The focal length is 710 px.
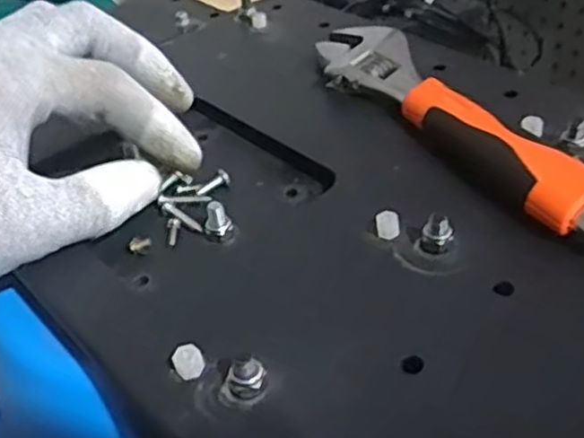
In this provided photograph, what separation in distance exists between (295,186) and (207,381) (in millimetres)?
106

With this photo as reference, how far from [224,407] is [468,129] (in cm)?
13.8

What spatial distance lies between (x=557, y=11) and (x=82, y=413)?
1166mm

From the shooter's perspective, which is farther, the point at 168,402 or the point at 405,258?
the point at 405,258

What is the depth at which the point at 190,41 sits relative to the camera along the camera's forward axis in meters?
0.385

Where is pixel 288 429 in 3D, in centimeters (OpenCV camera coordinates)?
(-0.1, 5.5, 18.5)

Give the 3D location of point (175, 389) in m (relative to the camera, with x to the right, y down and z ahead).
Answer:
(-0.033, 0.048, 0.199)

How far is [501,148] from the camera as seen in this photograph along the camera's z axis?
250 millimetres

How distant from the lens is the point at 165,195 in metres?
0.281

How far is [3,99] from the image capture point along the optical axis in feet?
0.766

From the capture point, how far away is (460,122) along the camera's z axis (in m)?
0.266

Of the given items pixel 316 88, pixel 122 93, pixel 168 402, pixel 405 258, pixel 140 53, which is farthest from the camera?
pixel 316 88

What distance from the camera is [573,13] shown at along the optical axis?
3.843ft

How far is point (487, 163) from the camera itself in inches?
9.96

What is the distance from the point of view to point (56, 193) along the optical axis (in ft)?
0.794

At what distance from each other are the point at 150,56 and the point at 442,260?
0.142 m

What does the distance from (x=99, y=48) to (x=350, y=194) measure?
0.111 m

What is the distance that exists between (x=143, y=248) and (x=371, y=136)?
4.08 inches

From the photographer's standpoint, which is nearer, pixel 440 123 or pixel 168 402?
pixel 168 402

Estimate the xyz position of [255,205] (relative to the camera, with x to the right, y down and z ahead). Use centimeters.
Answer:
(-1.4, -0.5, 27.5)

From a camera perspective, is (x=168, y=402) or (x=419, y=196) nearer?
(x=168, y=402)

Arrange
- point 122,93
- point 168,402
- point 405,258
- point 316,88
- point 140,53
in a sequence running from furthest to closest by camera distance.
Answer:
point 316,88 > point 140,53 > point 122,93 > point 405,258 > point 168,402

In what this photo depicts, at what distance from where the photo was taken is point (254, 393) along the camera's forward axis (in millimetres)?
195
